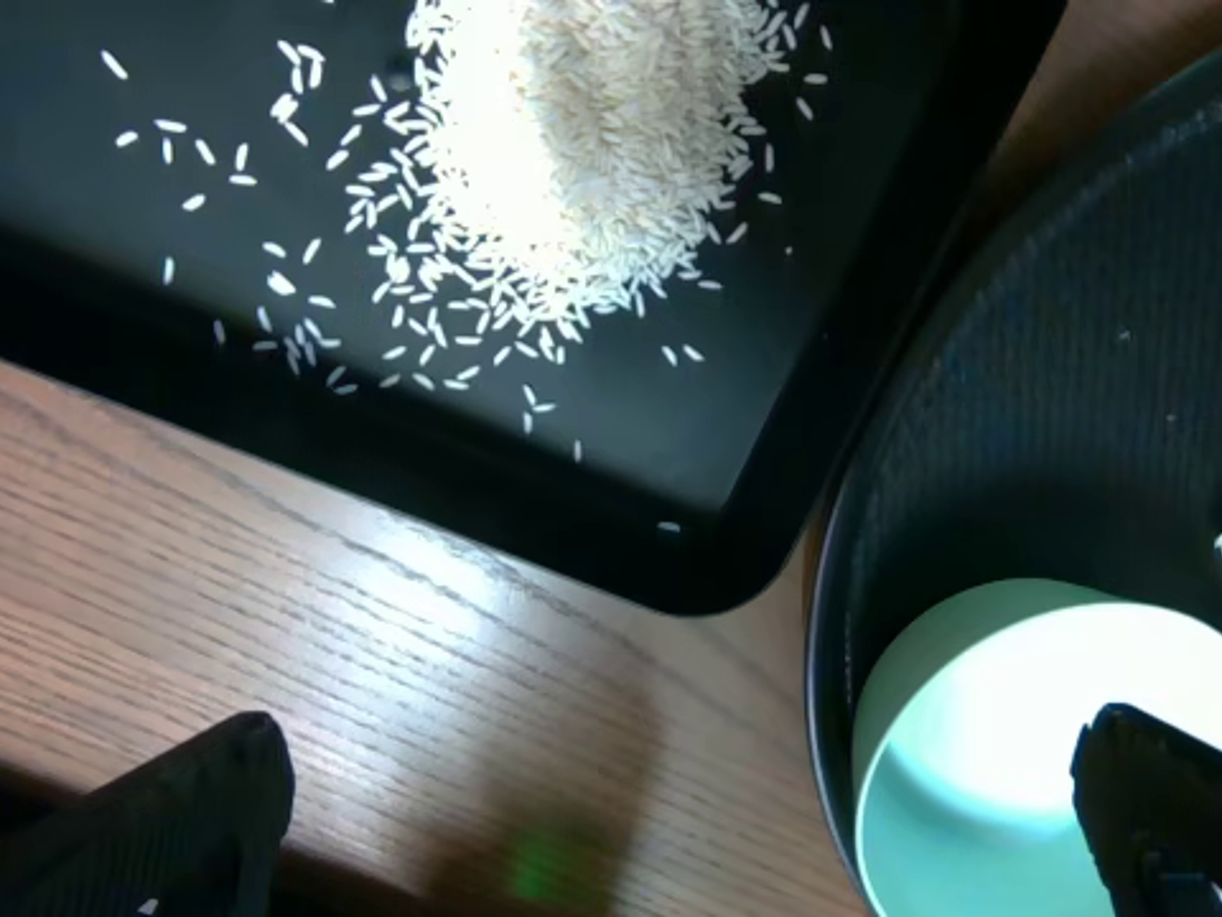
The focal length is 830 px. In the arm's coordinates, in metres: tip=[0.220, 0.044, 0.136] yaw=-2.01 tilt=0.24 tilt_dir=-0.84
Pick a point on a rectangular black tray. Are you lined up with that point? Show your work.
Rectangular black tray: pixel (26, 220)
Spot straight below the gripper: (635, 455)
Gap right in the picture ~ -0.156 m
Gap up in the picture ~ 0.064 m
Picture right, in the arm's axes = (cos(yaw), sin(yaw)) = (cos(-2.01), sin(-2.01)) = (-0.425, -0.905)
Picture up, in the arm's axes = (-sin(yaw), cos(yaw)) = (0.905, -0.425)
Move = gap right * picture right + gap up * picture up = -0.156 * (-0.425, -0.905) + 0.064 * (0.905, -0.425) = (0.124, 0.114) m
Goal = tip + move = (0.220, 0.044) + (0.124, 0.114) = (0.344, 0.158) m
Length of the move = sqrt(0.124**2 + 0.114**2) = 0.168 m
Lined up (within 0.02 m)? 0.168 >= 0.02, so no
